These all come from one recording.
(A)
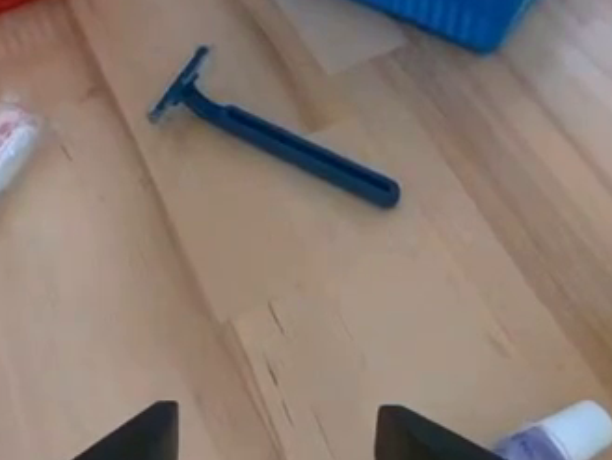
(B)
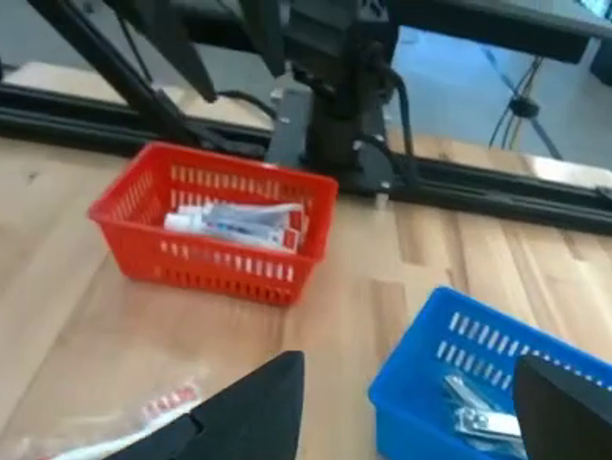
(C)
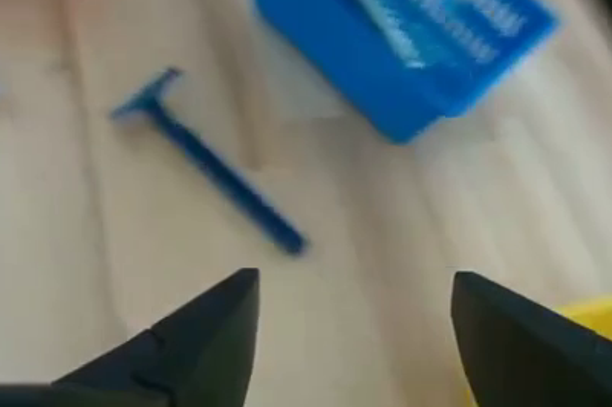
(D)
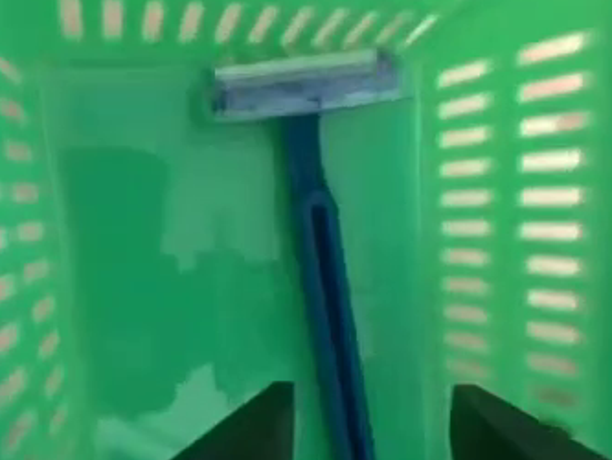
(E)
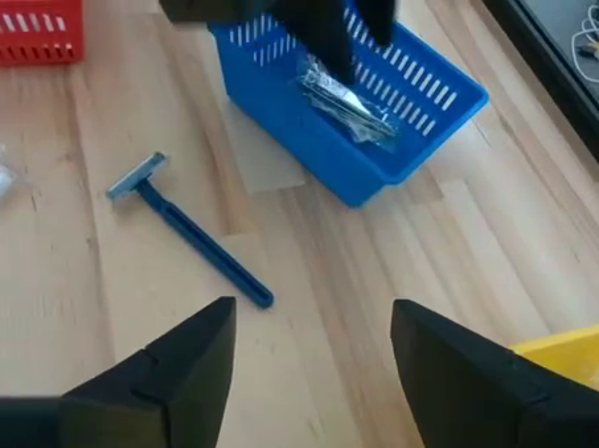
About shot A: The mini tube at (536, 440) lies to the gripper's right.
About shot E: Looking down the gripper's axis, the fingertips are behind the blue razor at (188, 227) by 14.0cm.
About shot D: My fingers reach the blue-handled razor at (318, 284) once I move 1.3cm left, 1.4cm up and 2.7cm forward.
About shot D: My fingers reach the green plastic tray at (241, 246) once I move 3.0cm left, 2.2cm up and 2.9cm forward.
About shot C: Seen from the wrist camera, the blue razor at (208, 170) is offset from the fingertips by 6.5cm left.
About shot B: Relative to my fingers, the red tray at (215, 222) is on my left.
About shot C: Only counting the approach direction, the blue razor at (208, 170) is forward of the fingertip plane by 13.6cm.
